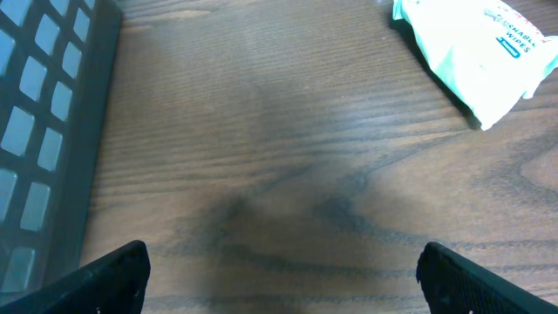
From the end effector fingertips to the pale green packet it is 19.1 cm.
